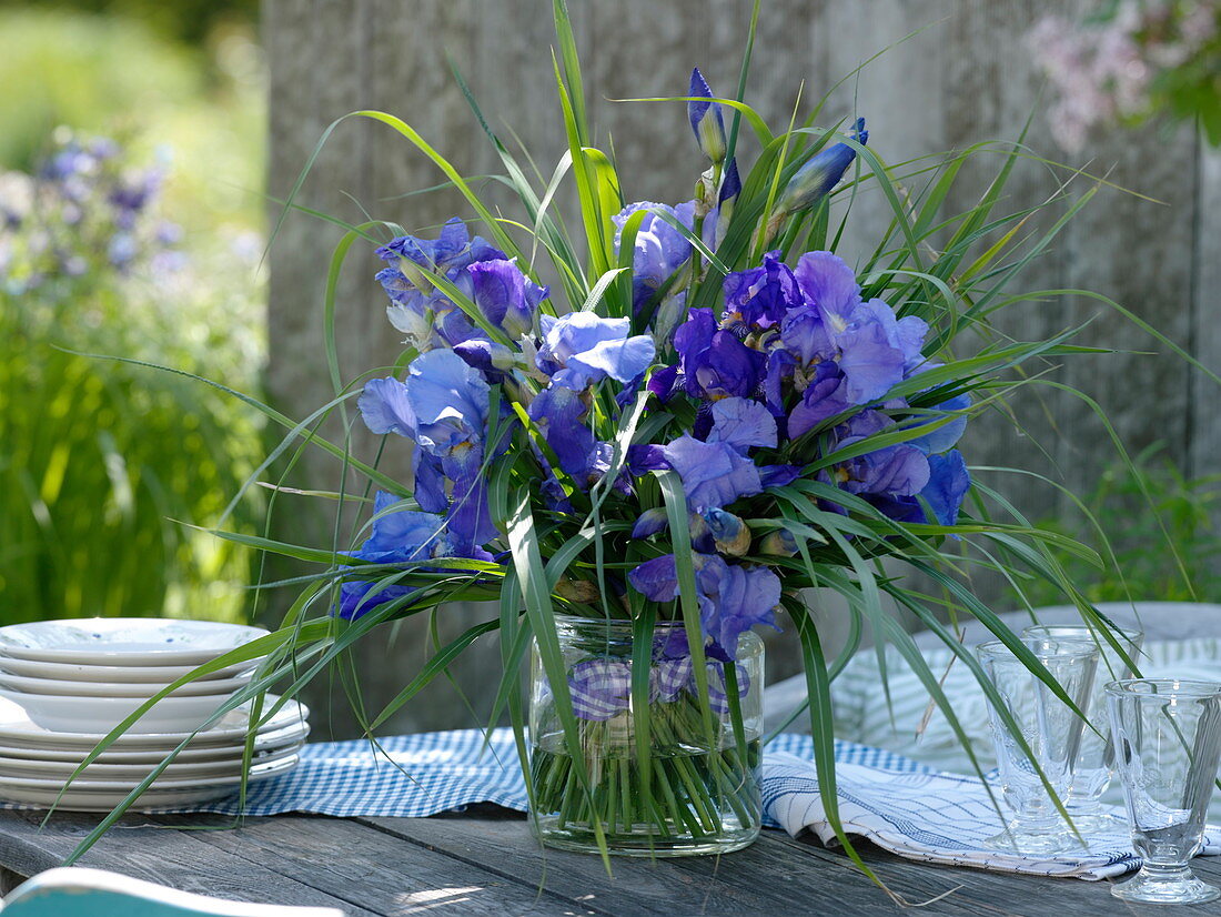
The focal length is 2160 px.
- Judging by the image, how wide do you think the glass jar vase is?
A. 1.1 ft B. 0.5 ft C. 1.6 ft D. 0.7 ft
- B
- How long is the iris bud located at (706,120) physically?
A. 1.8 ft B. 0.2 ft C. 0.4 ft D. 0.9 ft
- B
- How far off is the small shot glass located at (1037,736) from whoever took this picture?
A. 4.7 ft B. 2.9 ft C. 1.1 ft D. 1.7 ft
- A
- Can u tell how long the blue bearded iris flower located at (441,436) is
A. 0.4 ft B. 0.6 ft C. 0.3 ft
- A
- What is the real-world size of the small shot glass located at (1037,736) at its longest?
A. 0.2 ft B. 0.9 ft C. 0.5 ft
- C
